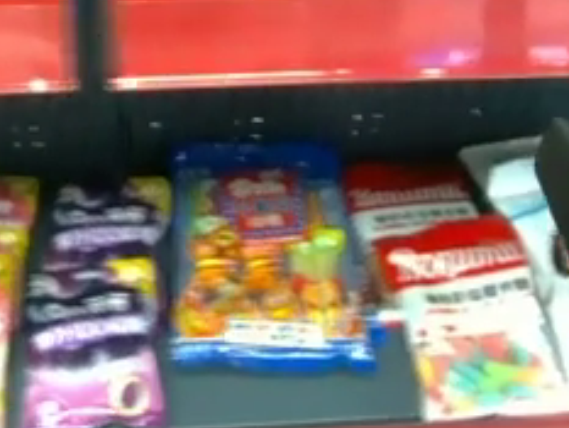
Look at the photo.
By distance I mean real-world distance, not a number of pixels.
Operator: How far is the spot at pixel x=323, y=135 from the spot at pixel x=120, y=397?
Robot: Roughly 33.2 cm in a straight line.
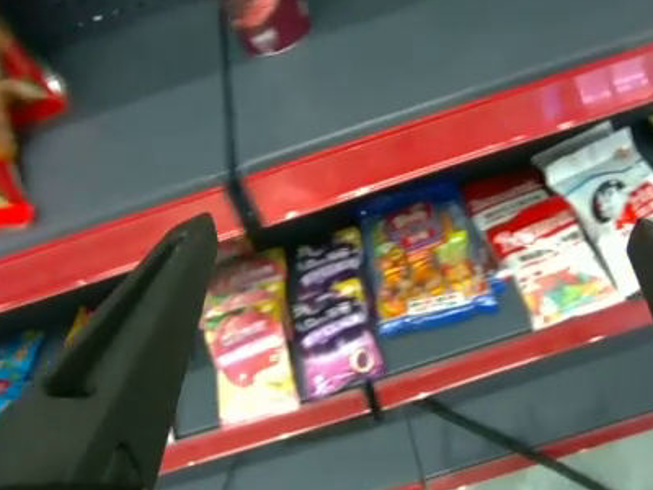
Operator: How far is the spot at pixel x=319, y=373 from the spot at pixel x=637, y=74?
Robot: Roughly 52.7 cm in a straight line.
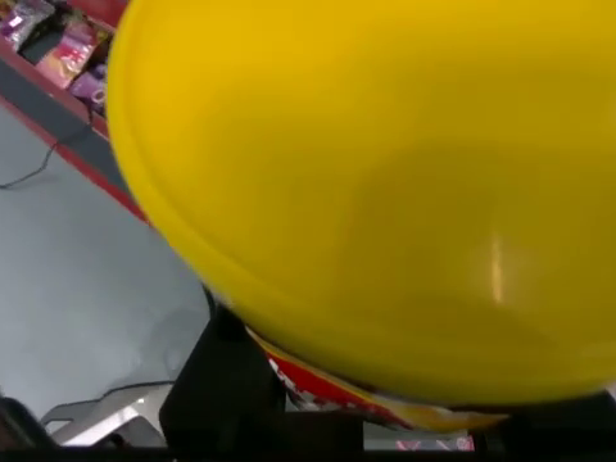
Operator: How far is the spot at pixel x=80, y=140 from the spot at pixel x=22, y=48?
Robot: Roughly 39.1 cm in a straight line.
